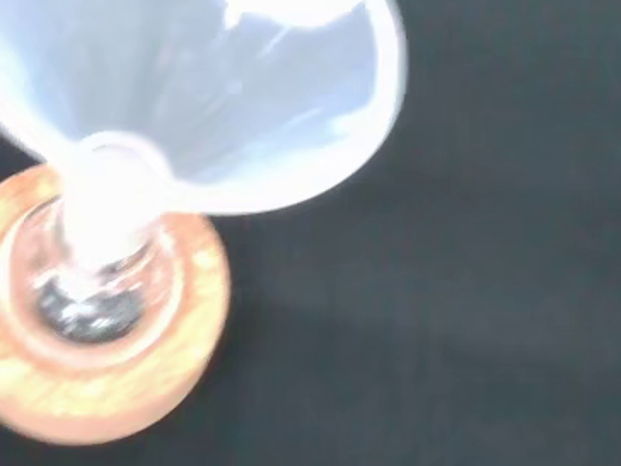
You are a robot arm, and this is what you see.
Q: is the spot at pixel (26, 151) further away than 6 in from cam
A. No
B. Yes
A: B.
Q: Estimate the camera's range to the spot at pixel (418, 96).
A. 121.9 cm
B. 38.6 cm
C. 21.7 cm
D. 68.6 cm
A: B.
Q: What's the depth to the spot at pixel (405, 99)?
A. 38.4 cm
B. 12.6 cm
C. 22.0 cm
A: A.
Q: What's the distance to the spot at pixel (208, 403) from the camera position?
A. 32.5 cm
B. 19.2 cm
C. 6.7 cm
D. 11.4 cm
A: A.
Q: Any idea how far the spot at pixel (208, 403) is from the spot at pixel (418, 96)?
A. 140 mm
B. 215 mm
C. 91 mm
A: A.
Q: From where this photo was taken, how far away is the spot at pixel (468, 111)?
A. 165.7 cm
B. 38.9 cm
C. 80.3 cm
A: B.
